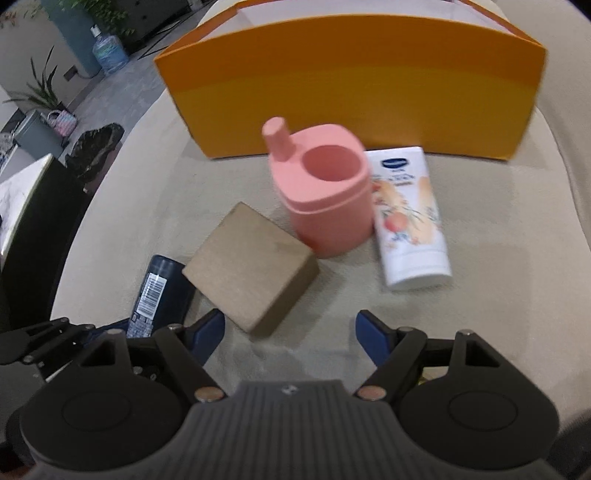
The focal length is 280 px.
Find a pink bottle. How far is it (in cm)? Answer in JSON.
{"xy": [318, 165], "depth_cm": 14.5}
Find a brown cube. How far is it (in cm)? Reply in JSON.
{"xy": [253, 270], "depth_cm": 14.7}
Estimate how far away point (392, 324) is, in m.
0.161
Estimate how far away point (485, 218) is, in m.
0.173
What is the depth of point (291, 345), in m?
0.169
